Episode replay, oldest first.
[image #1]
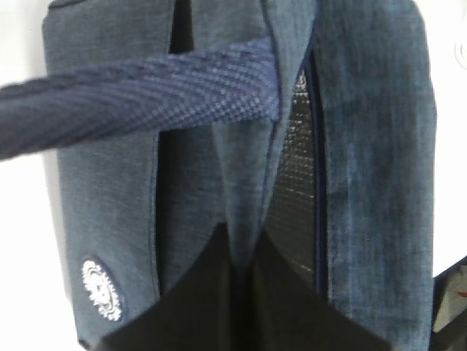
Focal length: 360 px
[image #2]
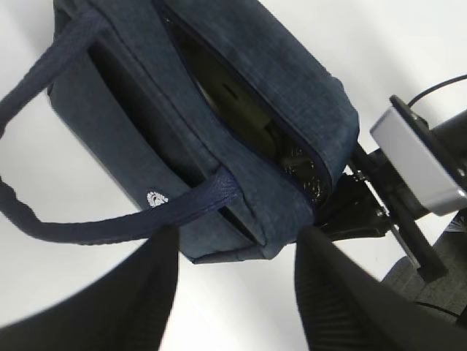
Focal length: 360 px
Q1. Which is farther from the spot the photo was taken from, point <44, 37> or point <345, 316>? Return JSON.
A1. {"value": "point <44, 37>"}

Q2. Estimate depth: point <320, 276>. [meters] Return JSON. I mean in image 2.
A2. {"value_m": 0.096}

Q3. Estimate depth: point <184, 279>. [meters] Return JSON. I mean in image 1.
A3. {"value_m": 0.083}

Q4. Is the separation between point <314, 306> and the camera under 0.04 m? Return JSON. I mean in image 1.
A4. {"value": false}

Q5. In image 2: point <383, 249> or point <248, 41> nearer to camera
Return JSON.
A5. {"value": "point <248, 41>"}

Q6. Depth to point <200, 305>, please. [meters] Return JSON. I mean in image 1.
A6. {"value_m": 0.071}

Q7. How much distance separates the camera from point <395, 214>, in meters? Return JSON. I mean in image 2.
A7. {"value_m": 0.247}

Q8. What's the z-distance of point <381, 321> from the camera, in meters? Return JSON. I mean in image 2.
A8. {"value_m": 0.067}

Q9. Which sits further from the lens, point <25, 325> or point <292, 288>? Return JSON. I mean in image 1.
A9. {"value": "point <25, 325>"}

